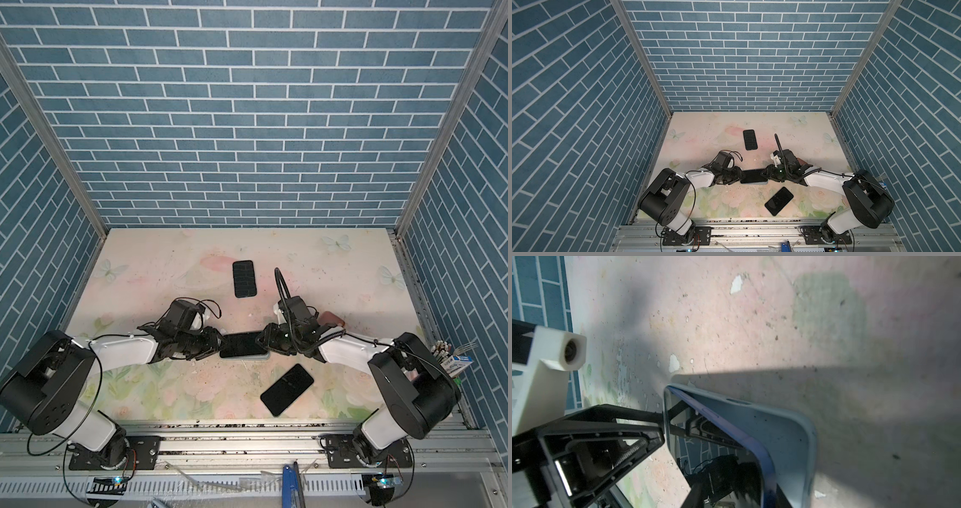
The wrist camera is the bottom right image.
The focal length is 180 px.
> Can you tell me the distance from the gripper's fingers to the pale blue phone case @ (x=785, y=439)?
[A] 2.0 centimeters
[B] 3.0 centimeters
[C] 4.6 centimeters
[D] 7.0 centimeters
C
